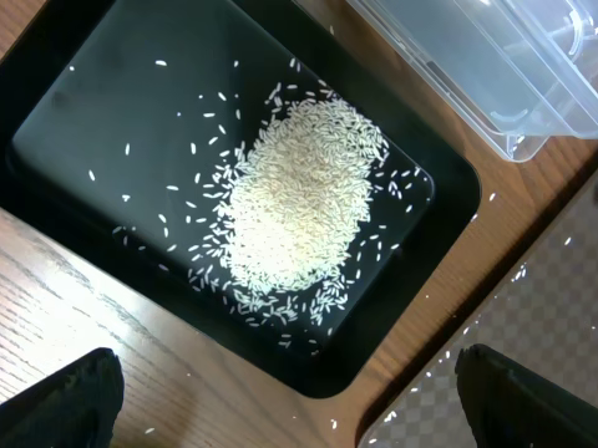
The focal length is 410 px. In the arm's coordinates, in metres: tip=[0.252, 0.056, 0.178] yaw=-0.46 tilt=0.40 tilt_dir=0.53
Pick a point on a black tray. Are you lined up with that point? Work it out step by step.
Black tray: at (77, 97)
Where the gripper would land: (222, 241)
Offset right in the image ≈ -0.087 m
Offset up in the image ≈ 0.091 m
Image right, in the arm's axes = (cos(yaw), sin(yaw)) = (cos(-0.46), sin(-0.46)) = (0.896, -0.444)
Image up, in the arm's axes = (-sin(yaw), cos(yaw)) = (0.444, 0.896)
Move = offset right * image right + offset up * image up = -0.087 * (0.896, -0.444) + 0.091 * (0.444, 0.896) = (-0.038, 0.120) m
Target = tip + move = (0.252, 0.056) + (-0.038, 0.120) = (0.214, 0.176) m
Distance to move = sqrt((-0.038)^2 + 0.120^2) = 0.126 m
Lined up (within 0.02 m)? 0.126 >= 0.02, so no
